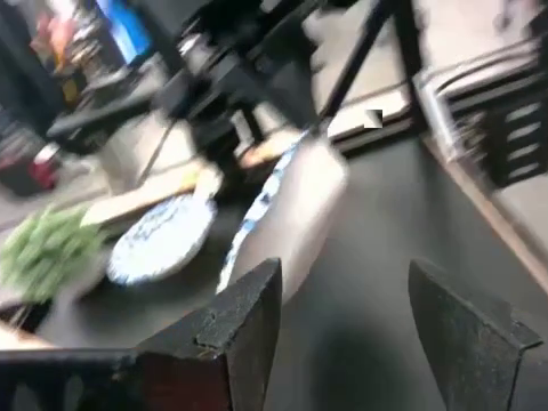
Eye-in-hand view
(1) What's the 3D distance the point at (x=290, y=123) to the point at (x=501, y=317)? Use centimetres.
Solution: Best guess: 22 cm.
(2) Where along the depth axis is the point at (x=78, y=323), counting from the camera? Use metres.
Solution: Approximately 0.60 m.
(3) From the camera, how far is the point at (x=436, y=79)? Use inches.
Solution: Estimated at 23 in.
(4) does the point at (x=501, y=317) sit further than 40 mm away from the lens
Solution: yes
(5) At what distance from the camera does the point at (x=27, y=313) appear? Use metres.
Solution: Roughly 0.65 m from the viewpoint.
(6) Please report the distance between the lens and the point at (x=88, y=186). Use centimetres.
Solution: Looks like 351 cm.
